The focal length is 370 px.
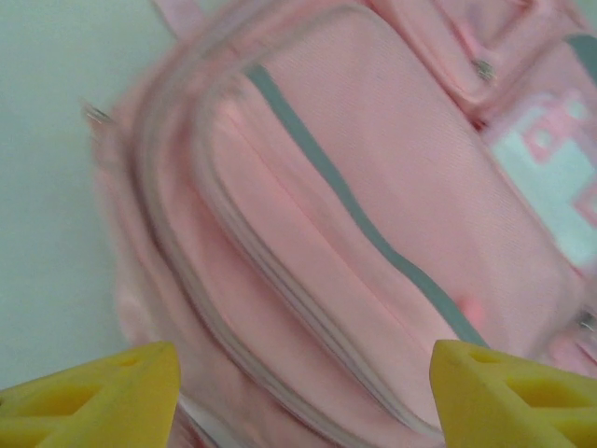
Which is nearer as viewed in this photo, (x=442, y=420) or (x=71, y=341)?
(x=442, y=420)

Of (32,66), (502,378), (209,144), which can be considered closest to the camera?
(502,378)

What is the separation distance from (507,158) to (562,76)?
3.88 inches

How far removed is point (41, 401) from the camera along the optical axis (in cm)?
6.6

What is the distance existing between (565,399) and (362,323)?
0.367 ft

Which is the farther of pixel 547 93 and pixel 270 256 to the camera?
pixel 547 93

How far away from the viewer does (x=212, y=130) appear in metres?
0.169

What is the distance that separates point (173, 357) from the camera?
9.2cm

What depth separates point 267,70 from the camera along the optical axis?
185 mm

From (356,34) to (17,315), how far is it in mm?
243

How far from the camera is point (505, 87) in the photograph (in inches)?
9.69

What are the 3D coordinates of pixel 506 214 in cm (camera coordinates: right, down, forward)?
(12.4, -0.5, 21.8)

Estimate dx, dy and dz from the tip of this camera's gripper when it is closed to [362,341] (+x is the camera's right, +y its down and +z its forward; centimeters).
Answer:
(2.8, 2.0, 7.9)

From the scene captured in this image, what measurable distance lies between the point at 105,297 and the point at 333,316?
0.440 ft

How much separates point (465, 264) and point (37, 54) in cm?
29.0

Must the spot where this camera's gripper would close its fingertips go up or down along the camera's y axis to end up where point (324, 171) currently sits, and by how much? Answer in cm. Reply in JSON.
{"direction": "up", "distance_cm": 6.2}

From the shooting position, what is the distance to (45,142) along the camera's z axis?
22.1 centimetres

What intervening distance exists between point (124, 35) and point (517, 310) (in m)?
0.304

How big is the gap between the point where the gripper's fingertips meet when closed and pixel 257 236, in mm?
84

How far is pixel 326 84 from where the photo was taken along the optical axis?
196 millimetres

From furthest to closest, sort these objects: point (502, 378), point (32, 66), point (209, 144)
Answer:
point (32, 66), point (209, 144), point (502, 378)

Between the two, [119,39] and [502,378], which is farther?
[119,39]

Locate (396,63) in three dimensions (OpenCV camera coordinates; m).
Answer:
(0.057, -0.094, 0.213)

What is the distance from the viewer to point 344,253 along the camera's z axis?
184 millimetres

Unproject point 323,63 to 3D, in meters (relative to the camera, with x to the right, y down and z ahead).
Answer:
(0.013, -0.086, 0.196)

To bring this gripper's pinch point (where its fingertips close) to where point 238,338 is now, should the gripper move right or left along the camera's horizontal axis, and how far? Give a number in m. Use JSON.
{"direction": "left", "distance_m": 0.029}

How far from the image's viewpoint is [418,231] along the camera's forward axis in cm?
19.8
